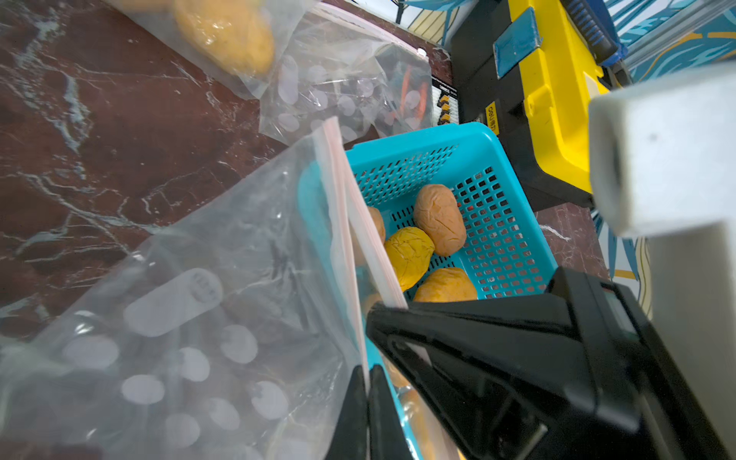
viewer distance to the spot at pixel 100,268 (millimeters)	203
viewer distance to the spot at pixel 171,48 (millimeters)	254
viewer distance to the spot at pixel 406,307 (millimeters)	119
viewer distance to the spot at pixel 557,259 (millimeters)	503
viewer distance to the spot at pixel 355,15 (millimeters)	415
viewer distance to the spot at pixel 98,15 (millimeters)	246
